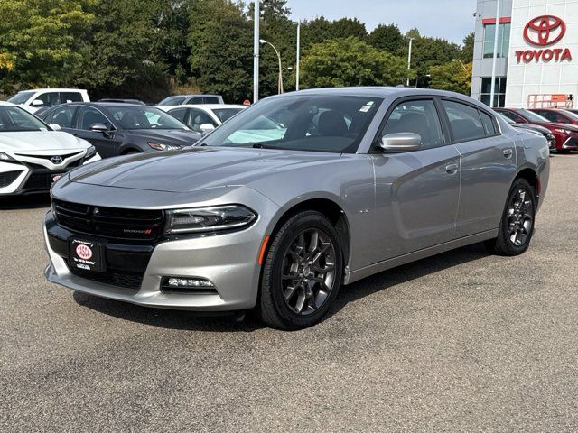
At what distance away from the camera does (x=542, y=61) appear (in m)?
44.7

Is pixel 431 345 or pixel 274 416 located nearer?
pixel 274 416

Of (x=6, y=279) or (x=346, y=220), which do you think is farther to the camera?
(x=6, y=279)

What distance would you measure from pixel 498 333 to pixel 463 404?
3.70ft

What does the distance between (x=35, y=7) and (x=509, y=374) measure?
34.2 m

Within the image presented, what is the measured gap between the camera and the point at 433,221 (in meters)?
5.06

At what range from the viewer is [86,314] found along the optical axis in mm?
4402

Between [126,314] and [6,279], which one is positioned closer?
[126,314]

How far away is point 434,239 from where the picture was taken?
16.9 feet

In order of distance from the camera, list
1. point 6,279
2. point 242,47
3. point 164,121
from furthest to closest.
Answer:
point 242,47 > point 164,121 > point 6,279

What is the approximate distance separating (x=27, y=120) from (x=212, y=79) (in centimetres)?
6594

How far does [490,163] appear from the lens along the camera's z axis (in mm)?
5723

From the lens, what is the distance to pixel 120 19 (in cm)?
6588

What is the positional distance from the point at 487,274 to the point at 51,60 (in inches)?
1188

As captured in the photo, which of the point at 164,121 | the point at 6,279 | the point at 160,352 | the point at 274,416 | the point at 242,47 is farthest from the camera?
the point at 242,47

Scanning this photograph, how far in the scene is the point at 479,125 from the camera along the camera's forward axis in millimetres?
5898

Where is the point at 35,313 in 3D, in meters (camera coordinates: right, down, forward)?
(-1.69, 0.65, 4.45)

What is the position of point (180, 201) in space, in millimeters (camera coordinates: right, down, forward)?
(-604, -83, 3697)

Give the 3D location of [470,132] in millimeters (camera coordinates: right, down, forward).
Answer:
(1570, -729, 5746)

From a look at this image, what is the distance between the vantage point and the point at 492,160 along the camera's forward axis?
5.75 metres

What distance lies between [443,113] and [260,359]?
2.86m

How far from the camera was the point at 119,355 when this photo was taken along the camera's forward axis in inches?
145

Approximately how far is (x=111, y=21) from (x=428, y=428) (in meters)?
66.4
